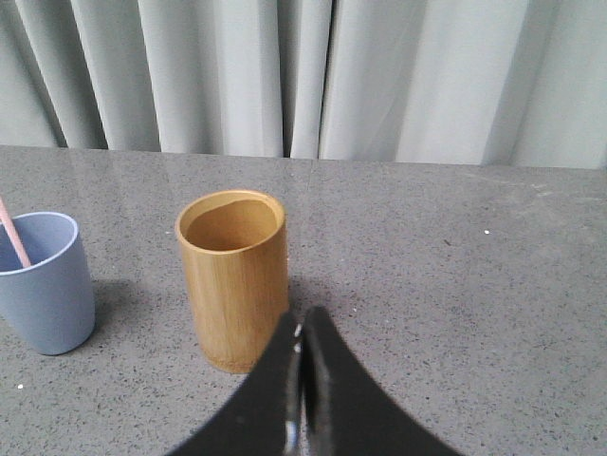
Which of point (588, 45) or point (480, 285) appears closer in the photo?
point (480, 285)

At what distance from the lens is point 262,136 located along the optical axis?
0.681m

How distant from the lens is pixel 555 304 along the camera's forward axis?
1.469 feet

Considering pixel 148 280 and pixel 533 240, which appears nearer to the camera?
pixel 148 280

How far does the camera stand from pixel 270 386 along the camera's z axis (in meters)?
0.079

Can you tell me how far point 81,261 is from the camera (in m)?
0.378

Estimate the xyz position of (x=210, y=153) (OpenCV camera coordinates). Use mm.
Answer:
(-144, -101, 745)

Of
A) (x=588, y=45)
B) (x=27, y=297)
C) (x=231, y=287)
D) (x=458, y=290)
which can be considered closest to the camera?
(x=231, y=287)

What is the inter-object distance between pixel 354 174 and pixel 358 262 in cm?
18.9

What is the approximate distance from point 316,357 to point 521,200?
57.9 centimetres

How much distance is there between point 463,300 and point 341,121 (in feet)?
1.026

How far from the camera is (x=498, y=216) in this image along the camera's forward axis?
568 mm

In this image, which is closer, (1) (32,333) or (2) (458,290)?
(1) (32,333)

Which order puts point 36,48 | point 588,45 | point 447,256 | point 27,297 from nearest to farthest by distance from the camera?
1. point 27,297
2. point 447,256
3. point 588,45
4. point 36,48

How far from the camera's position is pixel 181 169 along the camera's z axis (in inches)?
26.18

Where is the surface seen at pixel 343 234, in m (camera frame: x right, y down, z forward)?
(0.050, 0.020, 0.541)

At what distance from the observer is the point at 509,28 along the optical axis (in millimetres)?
571

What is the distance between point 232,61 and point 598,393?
54.6 cm

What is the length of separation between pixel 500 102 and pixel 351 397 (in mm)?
632

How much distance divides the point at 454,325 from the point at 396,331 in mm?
54

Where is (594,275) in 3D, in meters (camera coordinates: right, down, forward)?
(0.300, 0.059, 0.482)

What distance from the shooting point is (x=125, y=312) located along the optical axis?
441mm

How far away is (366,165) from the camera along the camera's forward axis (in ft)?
2.208
